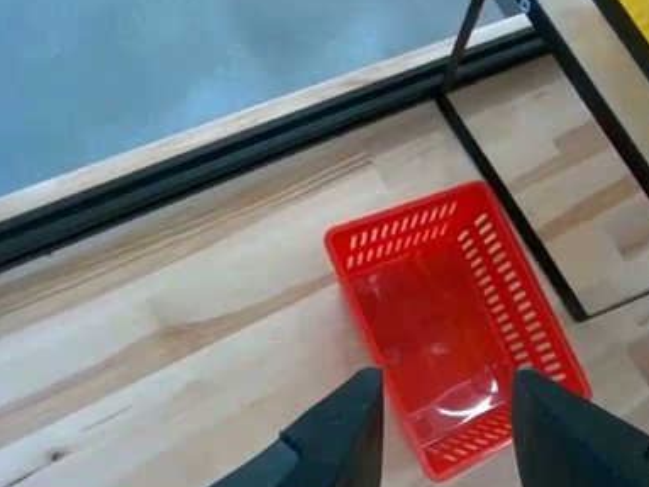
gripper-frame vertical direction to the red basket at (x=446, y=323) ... Down.
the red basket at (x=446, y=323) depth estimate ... 377 millimetres.
